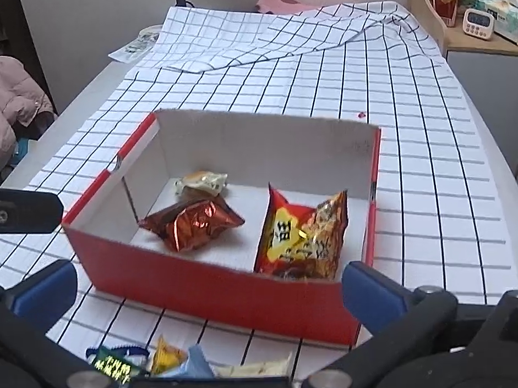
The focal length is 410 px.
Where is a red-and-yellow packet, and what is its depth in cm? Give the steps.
Position in the image: (302, 234)
Opposite edges: (263, 225), (343, 240)
Size in pixels = √((343 - 263)² + (240 - 225)²) = 81 px
Real size ≈ 8.1 cm
Depth = focal length · real size / size in pixels = 410 · 8.1 / 81 = 41.0 cm
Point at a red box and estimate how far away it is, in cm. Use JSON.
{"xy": [219, 289], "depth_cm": 33.0}
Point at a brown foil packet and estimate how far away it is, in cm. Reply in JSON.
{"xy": [195, 223], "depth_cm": 43.8}
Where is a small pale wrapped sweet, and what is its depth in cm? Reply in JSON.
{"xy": [200, 182], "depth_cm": 50.5}
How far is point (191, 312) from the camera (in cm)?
38.7
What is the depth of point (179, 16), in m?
1.01
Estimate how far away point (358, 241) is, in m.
0.43
